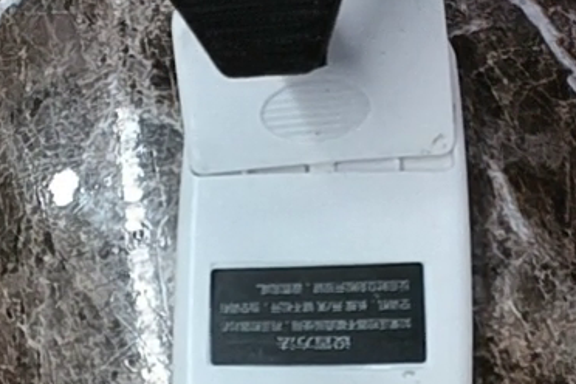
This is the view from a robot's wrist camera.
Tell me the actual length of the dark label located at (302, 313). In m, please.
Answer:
Best guess, 0.036 metres.
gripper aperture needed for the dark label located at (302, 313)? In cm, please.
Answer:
That'd be about 1.6 centimetres.
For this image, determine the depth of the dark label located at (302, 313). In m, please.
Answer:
Looks like 0.089 metres.
